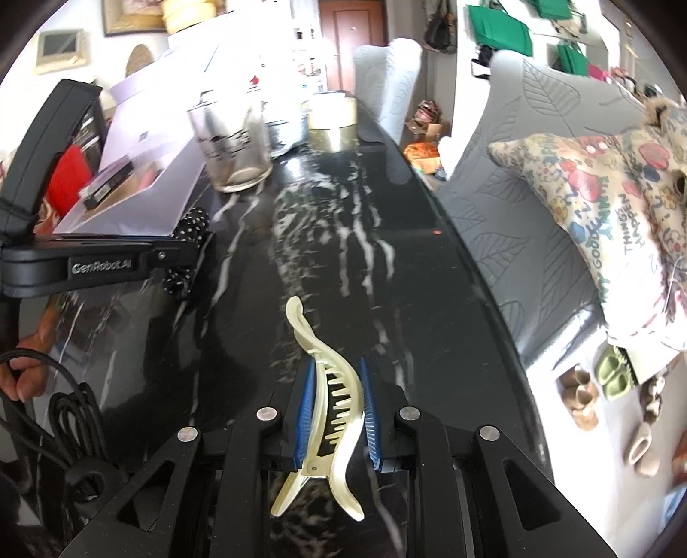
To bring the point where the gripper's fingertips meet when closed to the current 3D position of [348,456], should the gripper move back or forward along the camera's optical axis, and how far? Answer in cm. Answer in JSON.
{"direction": "back", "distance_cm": 3.5}

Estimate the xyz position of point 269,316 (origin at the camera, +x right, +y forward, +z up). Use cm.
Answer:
(-4.2, 15.6, -1.4)

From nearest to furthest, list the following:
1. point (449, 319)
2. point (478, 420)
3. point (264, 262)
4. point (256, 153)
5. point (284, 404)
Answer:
point (284, 404) < point (478, 420) < point (449, 319) < point (264, 262) < point (256, 153)

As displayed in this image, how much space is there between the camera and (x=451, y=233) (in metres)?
0.196

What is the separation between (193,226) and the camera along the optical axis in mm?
188

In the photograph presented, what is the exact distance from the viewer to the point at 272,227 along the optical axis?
0.710ft

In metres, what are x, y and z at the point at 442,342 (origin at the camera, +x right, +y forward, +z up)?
(0.058, 0.137, -0.028)

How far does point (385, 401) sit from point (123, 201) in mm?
276

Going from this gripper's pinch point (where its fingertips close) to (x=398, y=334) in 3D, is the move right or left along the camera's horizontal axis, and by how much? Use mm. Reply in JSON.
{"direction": "right", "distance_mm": 32}

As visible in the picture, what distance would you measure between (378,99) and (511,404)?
25.07 inches

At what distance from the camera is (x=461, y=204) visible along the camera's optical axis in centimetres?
40.0

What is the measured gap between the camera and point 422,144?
1725 millimetres

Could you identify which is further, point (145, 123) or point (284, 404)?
point (145, 123)

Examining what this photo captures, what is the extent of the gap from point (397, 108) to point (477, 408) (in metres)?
0.604

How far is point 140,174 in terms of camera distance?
1.098ft

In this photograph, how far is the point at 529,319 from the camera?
0.250 m

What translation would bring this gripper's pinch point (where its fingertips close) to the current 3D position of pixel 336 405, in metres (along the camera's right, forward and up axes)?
(-0.002, -0.018, -0.014)

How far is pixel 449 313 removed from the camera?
0.488ft

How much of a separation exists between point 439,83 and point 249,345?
2.532 m

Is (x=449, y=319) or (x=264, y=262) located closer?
(x=449, y=319)

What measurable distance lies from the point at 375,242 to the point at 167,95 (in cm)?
51.7

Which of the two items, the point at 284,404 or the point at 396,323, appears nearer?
the point at 284,404

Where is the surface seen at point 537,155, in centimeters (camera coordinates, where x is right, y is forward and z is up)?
(19.4, 17.6, 13.4)

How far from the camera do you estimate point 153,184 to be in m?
0.189

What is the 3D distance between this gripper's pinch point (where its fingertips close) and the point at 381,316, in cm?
4.0

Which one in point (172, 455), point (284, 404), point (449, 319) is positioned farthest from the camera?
point (449, 319)

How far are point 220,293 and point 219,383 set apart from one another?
67mm
